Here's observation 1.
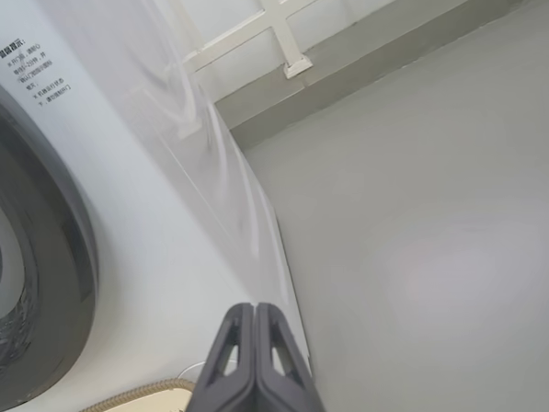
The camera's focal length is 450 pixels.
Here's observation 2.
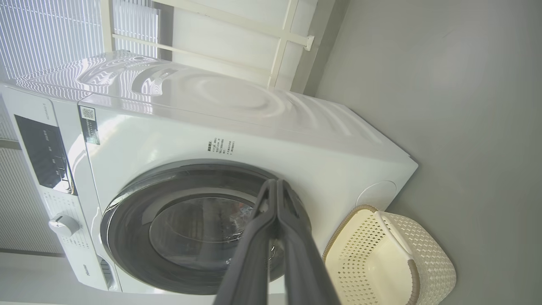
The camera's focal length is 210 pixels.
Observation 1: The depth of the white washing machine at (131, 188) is 39 cm.
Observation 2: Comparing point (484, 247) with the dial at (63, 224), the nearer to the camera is point (484, 247).
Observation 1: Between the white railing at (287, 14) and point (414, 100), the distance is 44 cm.
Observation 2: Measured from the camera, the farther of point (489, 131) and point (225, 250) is point (225, 250).
